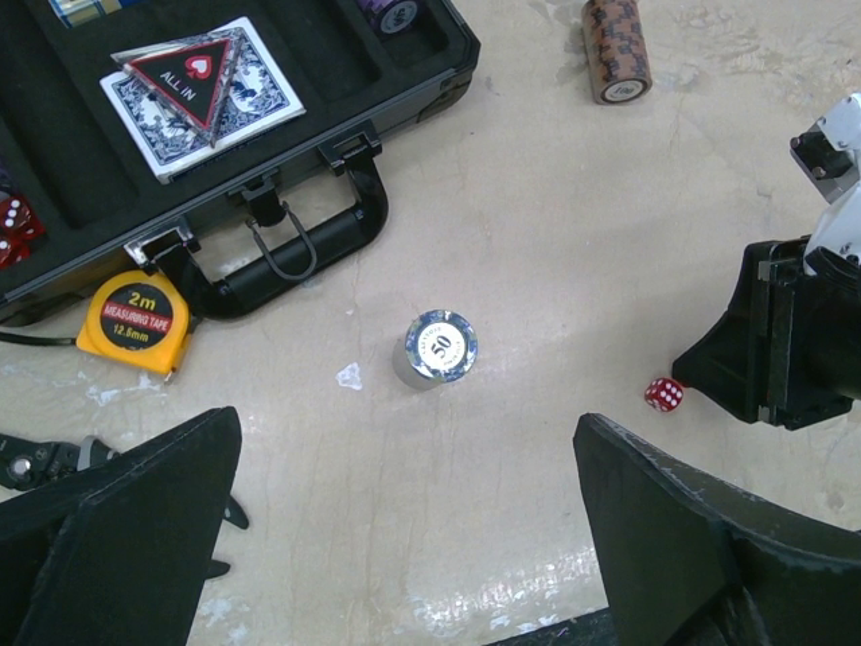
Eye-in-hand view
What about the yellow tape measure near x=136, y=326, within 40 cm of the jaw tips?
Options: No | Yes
Yes
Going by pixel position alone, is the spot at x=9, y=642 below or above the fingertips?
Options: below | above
below
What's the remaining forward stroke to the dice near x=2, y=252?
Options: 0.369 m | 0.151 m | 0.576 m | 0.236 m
0.151 m
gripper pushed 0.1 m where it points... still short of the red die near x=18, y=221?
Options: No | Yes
Yes
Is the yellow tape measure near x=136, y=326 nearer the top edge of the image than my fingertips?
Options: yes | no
yes
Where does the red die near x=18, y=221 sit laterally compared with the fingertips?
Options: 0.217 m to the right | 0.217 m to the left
0.217 m to the left
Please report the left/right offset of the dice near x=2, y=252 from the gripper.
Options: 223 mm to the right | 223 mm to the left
223 mm to the left
